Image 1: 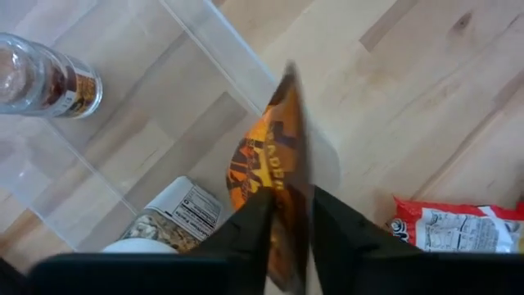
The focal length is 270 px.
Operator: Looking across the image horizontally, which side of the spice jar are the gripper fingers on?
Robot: Right
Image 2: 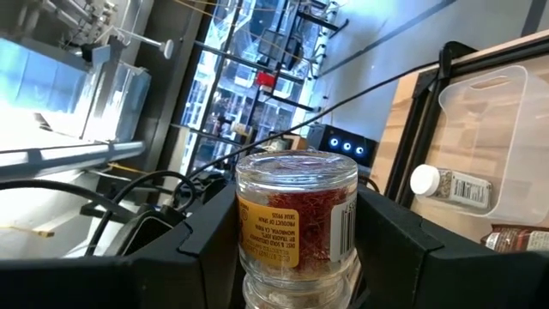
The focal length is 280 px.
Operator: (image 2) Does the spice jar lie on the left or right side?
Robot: Right
